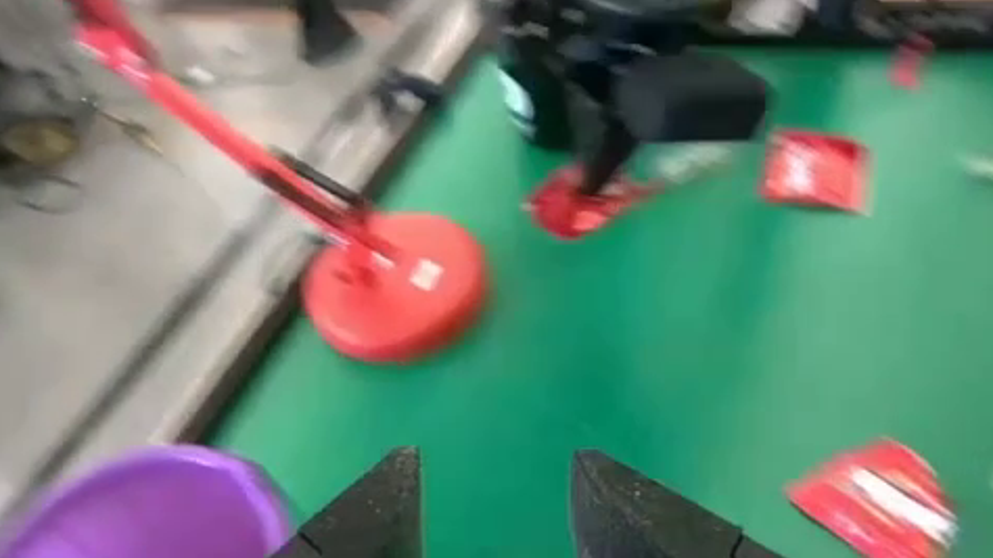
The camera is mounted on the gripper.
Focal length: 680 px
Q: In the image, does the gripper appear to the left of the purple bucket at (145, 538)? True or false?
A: false
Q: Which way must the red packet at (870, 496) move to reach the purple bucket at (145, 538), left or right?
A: left
